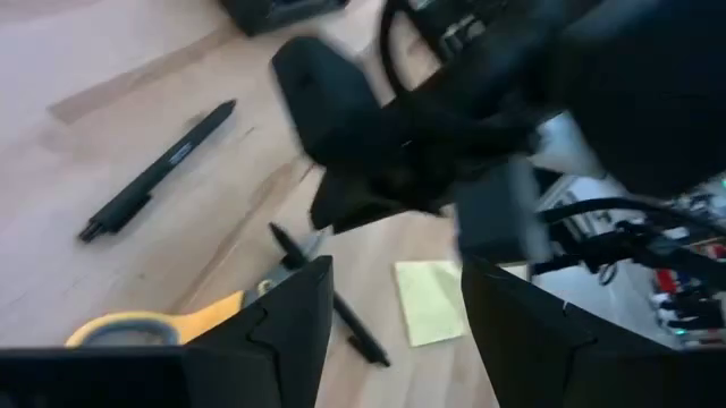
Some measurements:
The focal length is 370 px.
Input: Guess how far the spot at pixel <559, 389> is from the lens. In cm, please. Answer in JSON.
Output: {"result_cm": 6.2}
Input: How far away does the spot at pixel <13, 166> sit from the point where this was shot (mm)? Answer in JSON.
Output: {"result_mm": 174}
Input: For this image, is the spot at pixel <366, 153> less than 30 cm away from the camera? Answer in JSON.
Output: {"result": true}
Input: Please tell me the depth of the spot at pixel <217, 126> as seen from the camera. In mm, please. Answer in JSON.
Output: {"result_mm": 259}
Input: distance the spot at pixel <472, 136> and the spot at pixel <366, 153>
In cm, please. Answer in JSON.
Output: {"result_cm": 5.1}
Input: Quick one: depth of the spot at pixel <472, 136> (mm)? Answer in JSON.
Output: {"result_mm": 165}
